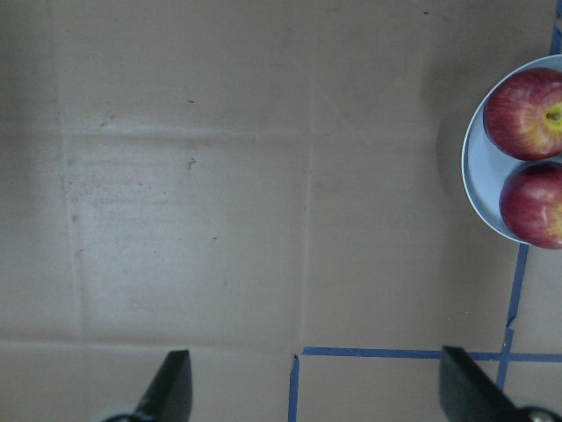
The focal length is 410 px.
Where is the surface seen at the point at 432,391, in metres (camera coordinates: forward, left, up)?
(0.467, -0.171, -0.207)

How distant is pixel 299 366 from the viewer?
462mm

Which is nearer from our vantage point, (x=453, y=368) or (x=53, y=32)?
(x=453, y=368)

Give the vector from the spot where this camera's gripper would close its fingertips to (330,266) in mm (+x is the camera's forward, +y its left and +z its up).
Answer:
(278, -39, -2)

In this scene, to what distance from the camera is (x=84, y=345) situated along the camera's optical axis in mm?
459

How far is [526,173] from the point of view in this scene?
0.379m

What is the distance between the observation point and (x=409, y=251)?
43.4 cm

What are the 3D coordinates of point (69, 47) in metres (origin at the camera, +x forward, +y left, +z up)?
(0.394, 0.206, 0.159)

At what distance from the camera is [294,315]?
0.449 metres

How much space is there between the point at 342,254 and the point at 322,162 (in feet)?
0.329

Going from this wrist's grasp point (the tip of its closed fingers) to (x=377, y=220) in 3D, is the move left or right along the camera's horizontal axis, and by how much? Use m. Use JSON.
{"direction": "right", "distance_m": 0.087}

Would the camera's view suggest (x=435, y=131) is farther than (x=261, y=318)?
No

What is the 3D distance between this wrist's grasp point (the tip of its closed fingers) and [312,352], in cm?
31.6

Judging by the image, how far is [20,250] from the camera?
1.433 feet

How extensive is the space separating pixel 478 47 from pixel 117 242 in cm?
41.3

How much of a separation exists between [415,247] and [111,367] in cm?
36.5

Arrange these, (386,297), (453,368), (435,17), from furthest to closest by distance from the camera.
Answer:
1. (386,297)
2. (435,17)
3. (453,368)

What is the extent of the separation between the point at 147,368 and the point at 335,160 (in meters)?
0.314

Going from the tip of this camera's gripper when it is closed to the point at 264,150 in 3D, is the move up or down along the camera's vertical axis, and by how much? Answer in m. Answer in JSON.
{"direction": "up", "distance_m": 0.119}

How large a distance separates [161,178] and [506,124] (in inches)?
12.88

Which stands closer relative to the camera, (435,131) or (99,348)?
(435,131)

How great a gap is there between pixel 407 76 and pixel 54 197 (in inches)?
14.89

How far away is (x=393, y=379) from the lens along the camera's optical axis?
464mm

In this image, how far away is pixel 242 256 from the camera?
0.436m

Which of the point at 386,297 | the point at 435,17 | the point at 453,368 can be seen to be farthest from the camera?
the point at 386,297

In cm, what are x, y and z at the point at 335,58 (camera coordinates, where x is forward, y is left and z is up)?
(39.5, -5.0, 14.7)

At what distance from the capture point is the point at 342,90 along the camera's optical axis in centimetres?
40.1
